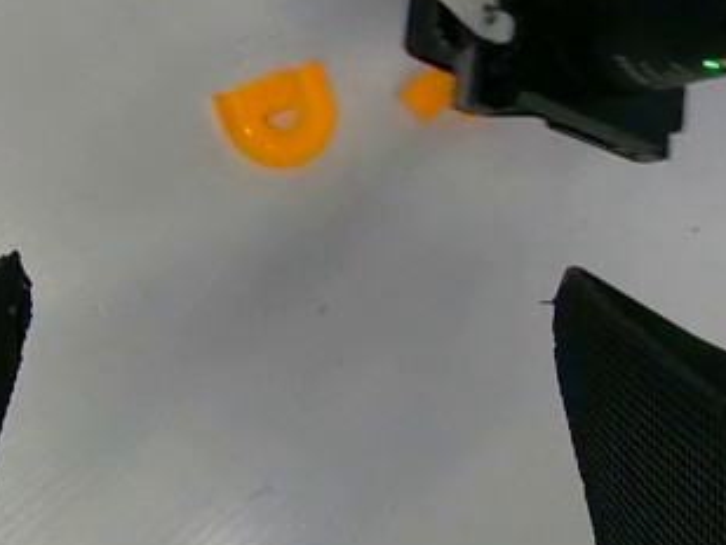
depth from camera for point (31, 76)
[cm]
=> It's about 35.9 cm away.
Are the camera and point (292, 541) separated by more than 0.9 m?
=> No.
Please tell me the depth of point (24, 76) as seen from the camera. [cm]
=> That's 35.9 cm.
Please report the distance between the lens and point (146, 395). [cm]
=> Depth: 37.1 cm.
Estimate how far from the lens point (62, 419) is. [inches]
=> Maybe 14.2 in.
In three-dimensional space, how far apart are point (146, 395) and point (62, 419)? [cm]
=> 3.3 cm or so.
